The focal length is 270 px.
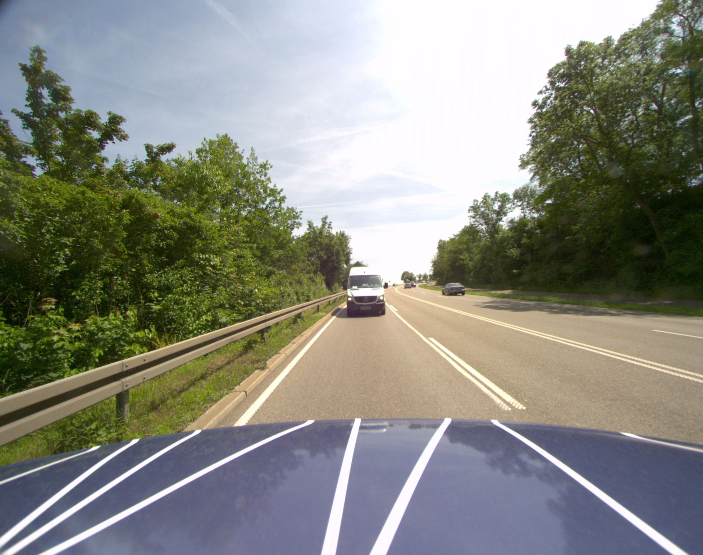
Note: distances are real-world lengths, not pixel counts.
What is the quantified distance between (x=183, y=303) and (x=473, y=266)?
5414 cm

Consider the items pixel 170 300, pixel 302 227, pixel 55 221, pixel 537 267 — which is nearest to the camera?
pixel 55 221

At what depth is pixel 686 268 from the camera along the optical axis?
638 inches

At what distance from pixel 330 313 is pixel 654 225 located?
22929 millimetres

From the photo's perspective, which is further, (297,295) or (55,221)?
(297,295)

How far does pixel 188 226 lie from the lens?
7021 mm

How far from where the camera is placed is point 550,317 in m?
11.2

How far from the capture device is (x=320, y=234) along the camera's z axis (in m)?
34.1

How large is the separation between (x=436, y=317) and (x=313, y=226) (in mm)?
24314

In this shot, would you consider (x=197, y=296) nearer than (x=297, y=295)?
Yes

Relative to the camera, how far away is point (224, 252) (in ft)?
34.8

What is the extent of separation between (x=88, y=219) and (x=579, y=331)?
12.7 metres

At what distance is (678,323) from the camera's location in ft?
28.4

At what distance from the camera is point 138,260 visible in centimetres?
595

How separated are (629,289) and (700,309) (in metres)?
9.80

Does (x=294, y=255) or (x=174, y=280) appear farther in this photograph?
(x=294, y=255)

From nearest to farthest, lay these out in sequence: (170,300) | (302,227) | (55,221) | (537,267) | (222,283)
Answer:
(55,221) < (170,300) < (222,283) < (302,227) < (537,267)

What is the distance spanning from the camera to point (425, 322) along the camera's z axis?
10987mm

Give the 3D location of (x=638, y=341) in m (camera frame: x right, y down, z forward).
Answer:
(7.23, 1.62, 6.47)

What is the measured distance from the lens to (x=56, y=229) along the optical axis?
14.3 feet

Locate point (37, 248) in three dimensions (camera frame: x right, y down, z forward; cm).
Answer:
(-480, -43, 421)

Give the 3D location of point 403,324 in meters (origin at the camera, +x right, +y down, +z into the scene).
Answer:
(2.13, 1.91, 10.68)

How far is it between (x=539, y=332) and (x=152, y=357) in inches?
409
